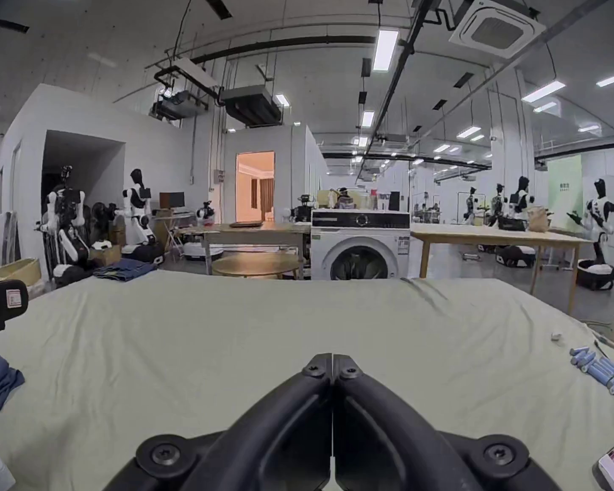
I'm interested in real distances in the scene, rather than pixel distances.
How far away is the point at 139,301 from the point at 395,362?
81.3 centimetres

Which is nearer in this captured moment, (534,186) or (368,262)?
(368,262)

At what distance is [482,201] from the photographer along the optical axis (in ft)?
18.29

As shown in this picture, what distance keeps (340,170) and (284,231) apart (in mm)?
7434

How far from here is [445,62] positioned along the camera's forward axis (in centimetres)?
477.6

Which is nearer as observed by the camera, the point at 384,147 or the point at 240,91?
the point at 240,91

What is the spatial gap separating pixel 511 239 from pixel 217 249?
4.05 metres

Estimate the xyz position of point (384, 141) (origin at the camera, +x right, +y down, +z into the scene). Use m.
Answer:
(2.724, -3.751, 7.821)

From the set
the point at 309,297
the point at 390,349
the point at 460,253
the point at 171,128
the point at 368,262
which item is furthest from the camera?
the point at 171,128

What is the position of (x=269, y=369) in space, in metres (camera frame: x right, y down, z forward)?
(-0.075, 0.234, 0.419)

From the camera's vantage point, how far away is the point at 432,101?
24.501 feet

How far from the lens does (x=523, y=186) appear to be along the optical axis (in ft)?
9.52

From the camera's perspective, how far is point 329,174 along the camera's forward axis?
8507mm

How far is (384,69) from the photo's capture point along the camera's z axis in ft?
11.47

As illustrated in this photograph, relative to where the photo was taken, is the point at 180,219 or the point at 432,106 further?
the point at 432,106

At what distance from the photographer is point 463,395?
0.29m

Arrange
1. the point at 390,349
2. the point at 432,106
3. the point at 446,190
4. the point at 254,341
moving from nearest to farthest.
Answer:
the point at 390,349, the point at 254,341, the point at 446,190, the point at 432,106

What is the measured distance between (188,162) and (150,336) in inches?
254.45

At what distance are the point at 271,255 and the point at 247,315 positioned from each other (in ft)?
5.12

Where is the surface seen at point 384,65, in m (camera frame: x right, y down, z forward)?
(1.279, -3.217, 3.364)

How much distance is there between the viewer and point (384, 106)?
5.74 metres

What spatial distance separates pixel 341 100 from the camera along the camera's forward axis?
8.18m

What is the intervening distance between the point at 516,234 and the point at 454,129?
792.6 cm
